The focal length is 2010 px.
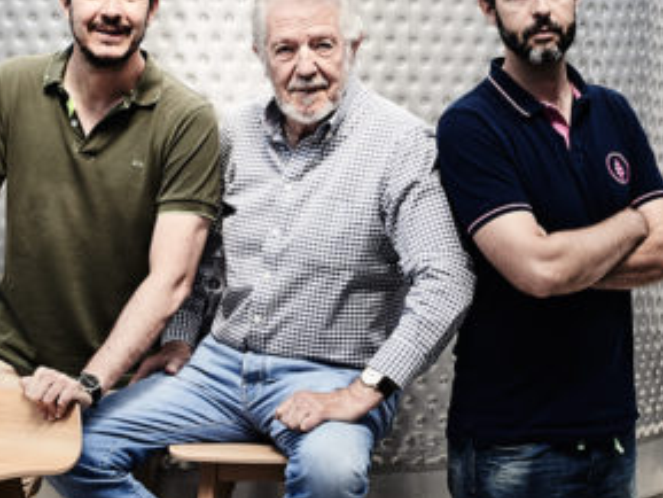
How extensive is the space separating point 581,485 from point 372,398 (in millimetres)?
383

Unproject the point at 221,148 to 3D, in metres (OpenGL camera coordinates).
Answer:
(-0.20, 0.19, -3.71)

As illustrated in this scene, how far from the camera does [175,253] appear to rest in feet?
11.8

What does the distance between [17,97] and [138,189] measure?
0.30 meters

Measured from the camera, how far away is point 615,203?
346cm

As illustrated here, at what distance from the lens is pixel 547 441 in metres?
3.37

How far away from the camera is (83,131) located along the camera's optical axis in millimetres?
3697

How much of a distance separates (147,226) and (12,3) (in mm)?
631

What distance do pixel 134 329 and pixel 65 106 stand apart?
0.45 metres

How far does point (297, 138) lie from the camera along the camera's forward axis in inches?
144

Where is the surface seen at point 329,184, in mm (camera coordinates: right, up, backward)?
(-4, 115, -3579)

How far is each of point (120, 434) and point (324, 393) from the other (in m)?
0.37

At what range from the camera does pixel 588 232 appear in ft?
10.9

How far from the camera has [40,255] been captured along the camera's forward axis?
146 inches

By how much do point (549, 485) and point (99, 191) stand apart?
3.19ft

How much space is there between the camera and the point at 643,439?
444cm

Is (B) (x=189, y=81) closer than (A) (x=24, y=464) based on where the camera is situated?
No

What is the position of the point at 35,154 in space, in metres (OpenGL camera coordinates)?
(-0.55, 0.17, -3.69)

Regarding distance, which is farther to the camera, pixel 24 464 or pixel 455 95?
pixel 455 95

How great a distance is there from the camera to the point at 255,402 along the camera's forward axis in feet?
11.8
